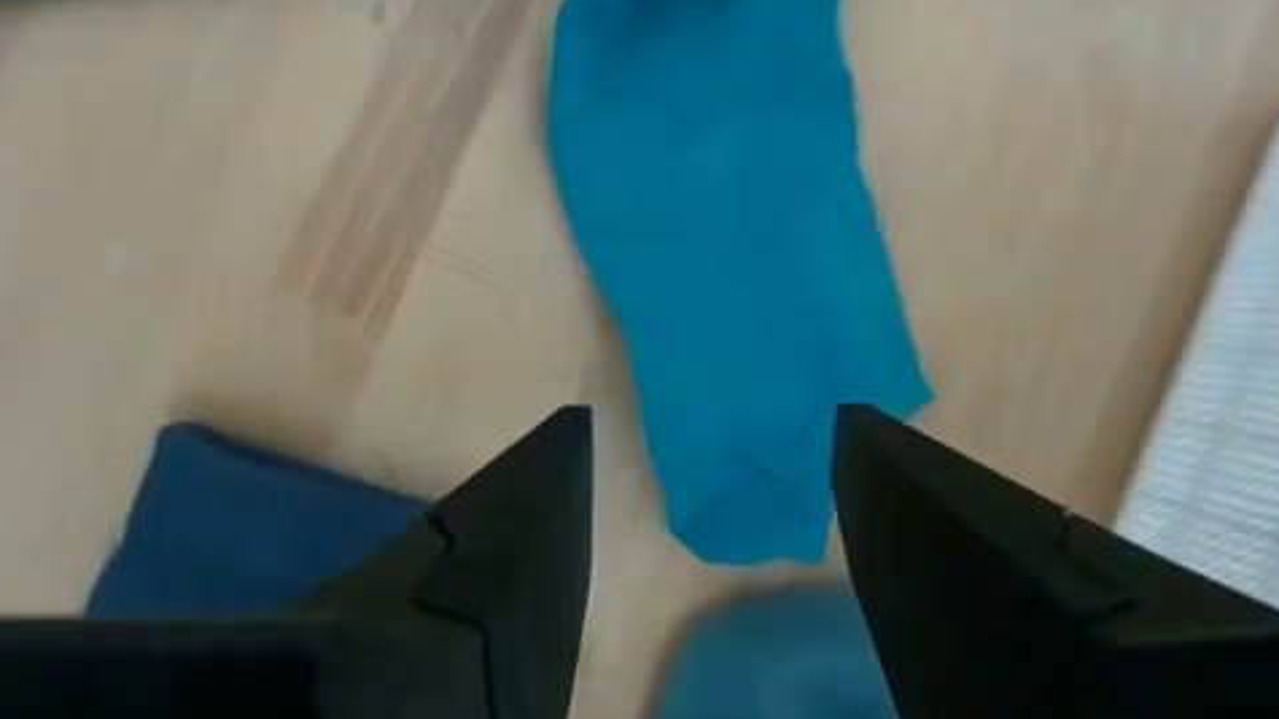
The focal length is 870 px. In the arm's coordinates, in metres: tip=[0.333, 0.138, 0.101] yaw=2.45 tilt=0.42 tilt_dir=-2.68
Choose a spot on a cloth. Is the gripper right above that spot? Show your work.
Cloth: at (704, 92)
Spot straight below the gripper: (594, 378)
Offset right in the picture ≈ 0.025 m
Offset up in the picture ≈ 0.069 m
Picture right, in the arm's axes = (cos(yaw), sin(yaw)) = (cos(2.45), sin(2.45)) = (-0.770, 0.638)
Picture up, in the arm's axes = (-sin(yaw), cos(yaw)) = (-0.638, -0.770)
Move = offset right × picture right + offset up × picture up = 0.025 × (-0.770, 0.638) + 0.069 × (-0.638, -0.770) = (-0.063, -0.037) m
New position = tip + move = (0.333, 0.138) + (-0.063, -0.037) = (0.270, 0.101) m
Distance to move = √((-0.063)² + (-0.037)²) = 0.073 m
Lined up (within 0.02 m)? 0.073 ≥ 0.02, so no
